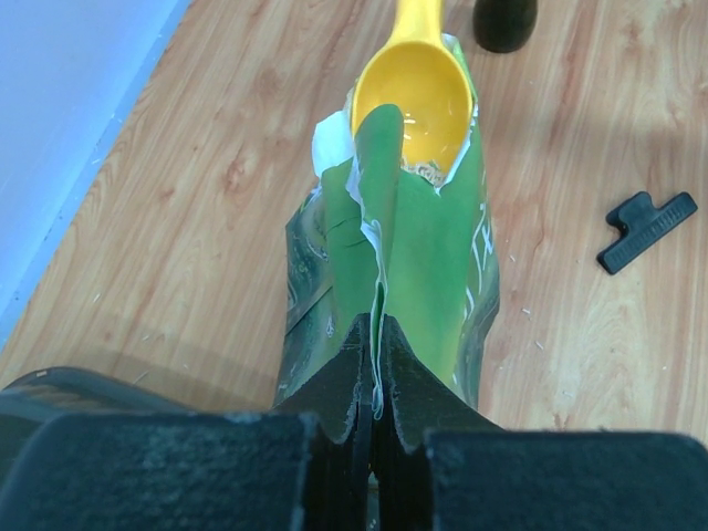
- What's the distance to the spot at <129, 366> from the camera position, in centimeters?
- I'd say 44.1 centimeters.
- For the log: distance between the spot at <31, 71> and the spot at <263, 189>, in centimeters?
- Around 24.2 centimeters.
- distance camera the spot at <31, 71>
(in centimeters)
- Its depth is about 46.7 centimeters.
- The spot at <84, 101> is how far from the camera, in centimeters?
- Close to 52.9 centimeters.
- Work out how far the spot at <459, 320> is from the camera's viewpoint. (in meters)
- I'd estimate 0.182 meters.
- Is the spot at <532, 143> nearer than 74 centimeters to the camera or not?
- yes
